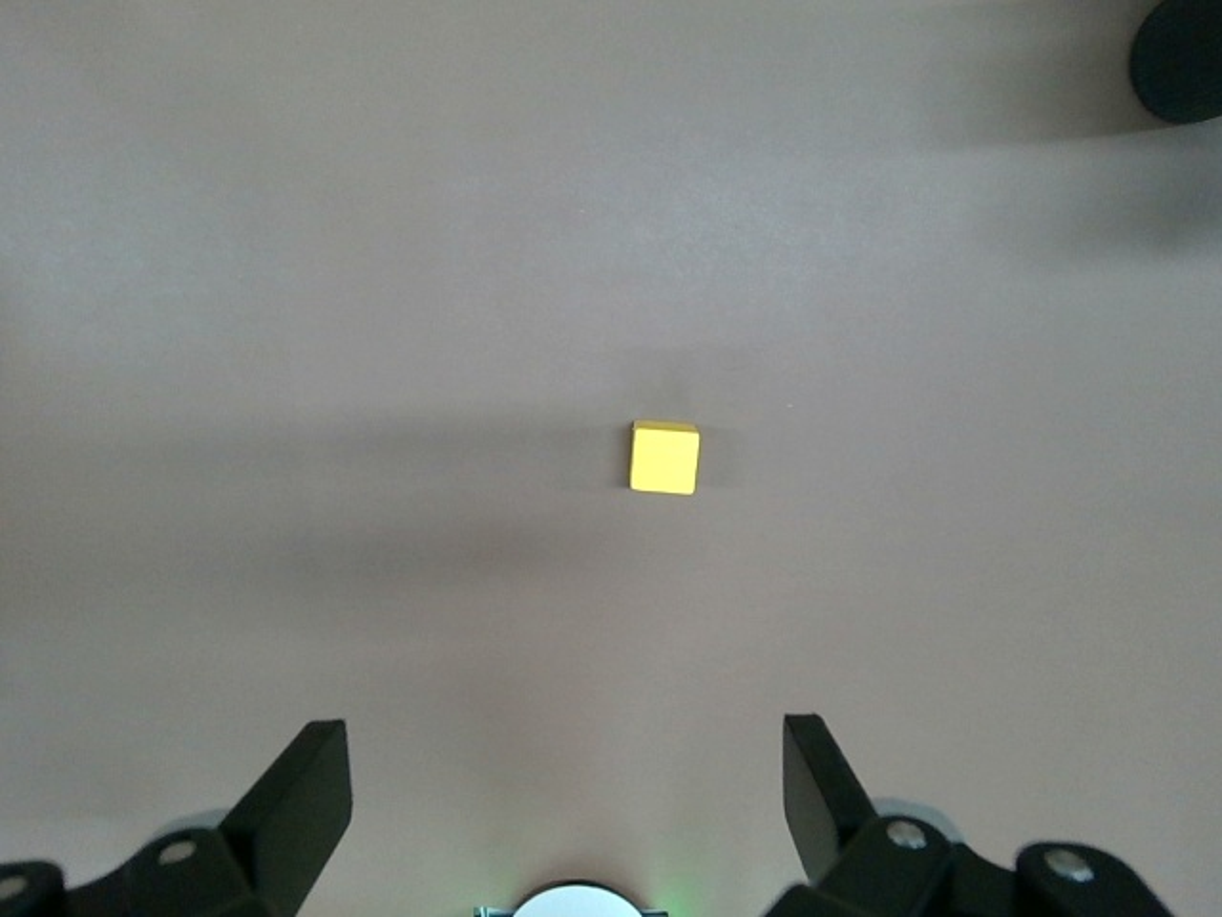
<question>Determine whether the small yellow block at column 663, row 447 is narrower than 1 inch.</question>
<answer>no</answer>
<question>What's the depth to the small yellow block at column 663, row 447 in inches? Leave out the unit.</question>
<answer>22.4</answer>
